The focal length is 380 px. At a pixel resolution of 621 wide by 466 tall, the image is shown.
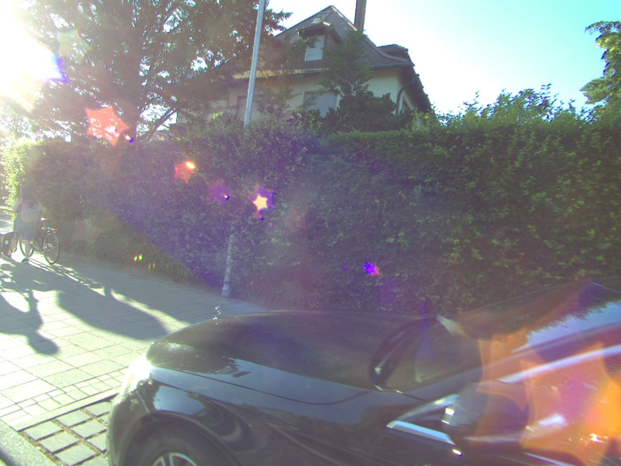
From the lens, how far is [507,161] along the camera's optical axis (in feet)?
15.6

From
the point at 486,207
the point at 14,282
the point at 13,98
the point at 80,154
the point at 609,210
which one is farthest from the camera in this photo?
the point at 13,98

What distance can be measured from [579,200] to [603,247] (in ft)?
1.80

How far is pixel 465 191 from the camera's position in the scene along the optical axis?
4.94m

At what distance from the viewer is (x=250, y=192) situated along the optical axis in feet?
21.9

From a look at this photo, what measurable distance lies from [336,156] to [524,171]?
2.61 metres

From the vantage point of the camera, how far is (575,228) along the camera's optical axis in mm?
4395

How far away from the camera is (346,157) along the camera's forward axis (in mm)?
6106

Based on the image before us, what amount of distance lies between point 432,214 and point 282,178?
2.54 metres

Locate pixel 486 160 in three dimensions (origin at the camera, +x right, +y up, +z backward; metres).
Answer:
(2.17, 0.86, -4.84)

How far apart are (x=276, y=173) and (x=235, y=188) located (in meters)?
1.01

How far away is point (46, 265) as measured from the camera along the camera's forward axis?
8.11m

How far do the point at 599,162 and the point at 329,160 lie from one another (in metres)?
4.29

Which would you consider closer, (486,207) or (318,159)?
(486,207)

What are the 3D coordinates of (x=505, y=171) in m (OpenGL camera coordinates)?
(2.35, 0.72, -4.70)

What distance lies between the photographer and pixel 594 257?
4298 millimetres

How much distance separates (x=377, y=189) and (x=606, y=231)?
2669mm

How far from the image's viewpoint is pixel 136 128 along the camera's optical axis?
37.1 ft

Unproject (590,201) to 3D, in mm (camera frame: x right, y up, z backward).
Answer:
(3065, 332, -4316)

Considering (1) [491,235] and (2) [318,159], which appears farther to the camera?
(2) [318,159]

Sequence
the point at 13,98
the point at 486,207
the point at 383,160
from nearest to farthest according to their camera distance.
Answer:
the point at 486,207 → the point at 383,160 → the point at 13,98

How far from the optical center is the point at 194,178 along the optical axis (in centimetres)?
712

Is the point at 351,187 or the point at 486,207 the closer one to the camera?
the point at 486,207
